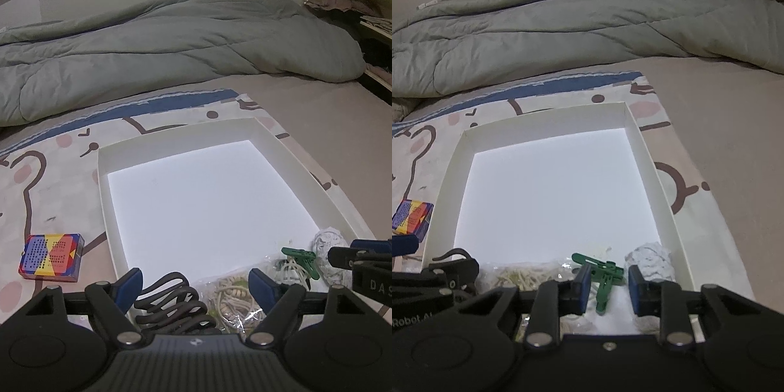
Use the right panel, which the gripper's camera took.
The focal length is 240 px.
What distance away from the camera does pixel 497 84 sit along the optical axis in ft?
1.913

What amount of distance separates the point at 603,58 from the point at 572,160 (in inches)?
15.39

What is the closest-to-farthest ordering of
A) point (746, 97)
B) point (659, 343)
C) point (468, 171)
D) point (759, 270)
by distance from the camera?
point (659, 343) < point (759, 270) < point (468, 171) < point (746, 97)

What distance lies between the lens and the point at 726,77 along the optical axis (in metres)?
0.521

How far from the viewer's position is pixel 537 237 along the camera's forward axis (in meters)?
0.279

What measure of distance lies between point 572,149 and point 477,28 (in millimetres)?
599

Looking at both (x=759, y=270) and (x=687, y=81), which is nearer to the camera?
(x=759, y=270)

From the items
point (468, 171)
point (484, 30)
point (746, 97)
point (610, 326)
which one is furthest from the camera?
point (484, 30)

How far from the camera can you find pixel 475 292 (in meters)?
0.210

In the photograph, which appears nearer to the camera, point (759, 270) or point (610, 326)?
point (610, 326)

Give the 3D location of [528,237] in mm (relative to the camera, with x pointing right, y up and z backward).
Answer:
(-71, -49, -279)

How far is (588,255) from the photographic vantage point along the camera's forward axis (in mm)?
259

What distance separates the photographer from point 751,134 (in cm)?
37.7

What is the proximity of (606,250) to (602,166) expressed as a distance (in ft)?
0.415

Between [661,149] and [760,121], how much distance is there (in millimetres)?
294

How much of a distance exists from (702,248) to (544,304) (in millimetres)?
212

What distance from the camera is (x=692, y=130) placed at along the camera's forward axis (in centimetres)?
39.1

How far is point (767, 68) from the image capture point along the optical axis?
554mm

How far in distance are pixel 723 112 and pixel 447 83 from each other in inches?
27.96

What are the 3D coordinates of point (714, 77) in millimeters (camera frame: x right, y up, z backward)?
(322, 319, -516)

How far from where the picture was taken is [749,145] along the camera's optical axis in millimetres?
360

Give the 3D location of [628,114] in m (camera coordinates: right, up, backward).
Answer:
(0.059, 0.122, -0.343)

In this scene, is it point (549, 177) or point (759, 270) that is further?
point (549, 177)
